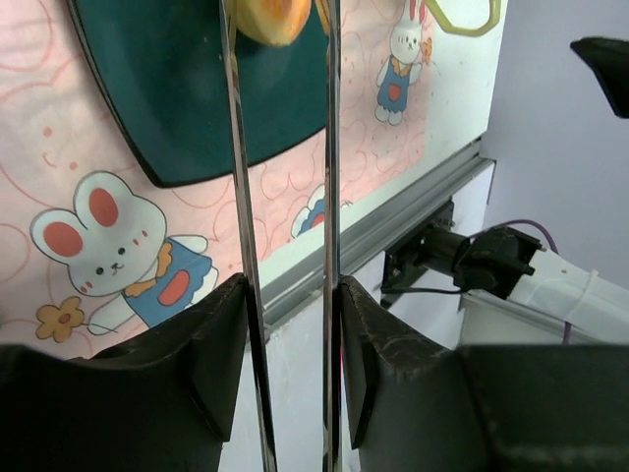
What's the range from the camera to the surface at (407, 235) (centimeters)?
53.2 centimeters.
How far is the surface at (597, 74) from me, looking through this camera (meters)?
0.227 meters.
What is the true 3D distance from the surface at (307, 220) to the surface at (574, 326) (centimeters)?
37.8 centimeters.
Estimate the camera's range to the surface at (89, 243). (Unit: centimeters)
21.6 centimeters.
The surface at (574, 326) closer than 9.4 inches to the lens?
No.
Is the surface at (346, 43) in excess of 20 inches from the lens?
No.
